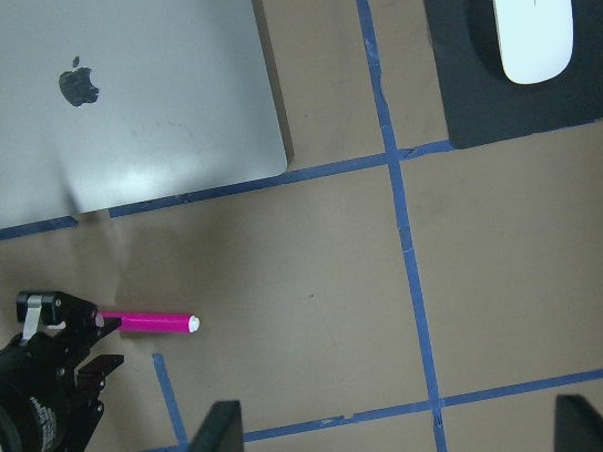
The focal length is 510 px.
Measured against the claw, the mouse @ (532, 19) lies right.
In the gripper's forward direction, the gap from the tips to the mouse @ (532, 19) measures 25.6 cm.
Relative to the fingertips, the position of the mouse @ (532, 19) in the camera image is higher.
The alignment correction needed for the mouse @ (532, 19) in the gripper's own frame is 12.4 cm to the right and 19.5 cm up.
